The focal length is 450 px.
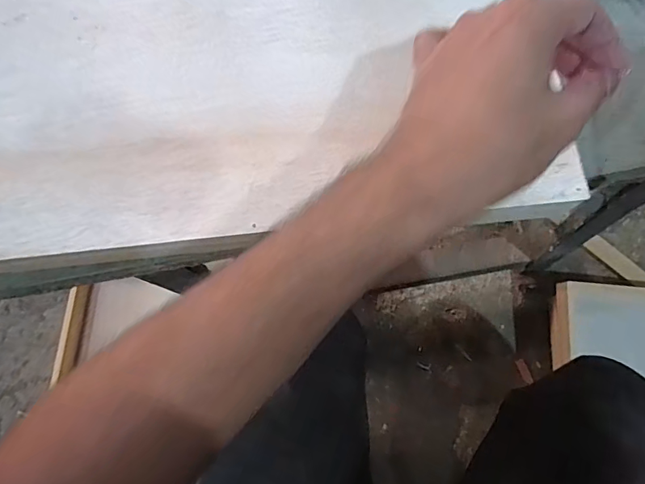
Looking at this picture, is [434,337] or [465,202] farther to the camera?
[434,337]

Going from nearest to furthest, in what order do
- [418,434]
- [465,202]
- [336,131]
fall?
[465,202], [336,131], [418,434]

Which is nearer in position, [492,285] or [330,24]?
[330,24]

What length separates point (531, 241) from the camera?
67.0 cm

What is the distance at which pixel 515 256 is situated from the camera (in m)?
0.657

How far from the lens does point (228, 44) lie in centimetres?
29.2

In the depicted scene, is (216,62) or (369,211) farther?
(216,62)

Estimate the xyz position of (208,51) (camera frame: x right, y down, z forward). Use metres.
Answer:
(-0.073, -0.125, 0.293)

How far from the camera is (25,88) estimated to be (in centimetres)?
29.7

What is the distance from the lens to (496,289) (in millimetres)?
729

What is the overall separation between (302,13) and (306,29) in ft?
0.039

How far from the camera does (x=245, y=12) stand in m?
0.294

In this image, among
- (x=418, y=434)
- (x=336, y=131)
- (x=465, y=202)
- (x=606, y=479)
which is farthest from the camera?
(x=418, y=434)

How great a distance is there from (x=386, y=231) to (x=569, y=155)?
15.6 cm

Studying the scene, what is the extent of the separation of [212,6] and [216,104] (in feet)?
0.237

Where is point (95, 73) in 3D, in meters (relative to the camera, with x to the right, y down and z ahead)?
(-0.142, -0.108, 0.293)

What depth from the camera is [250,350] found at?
0.183 metres

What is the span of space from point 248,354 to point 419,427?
1.941 ft

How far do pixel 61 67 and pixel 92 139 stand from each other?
0.189ft

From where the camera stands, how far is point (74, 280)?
310 millimetres

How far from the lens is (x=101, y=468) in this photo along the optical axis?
0.639 ft

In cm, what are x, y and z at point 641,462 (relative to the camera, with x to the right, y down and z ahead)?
(27.9, 19.0, 38.1)

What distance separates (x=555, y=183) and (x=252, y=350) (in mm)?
193
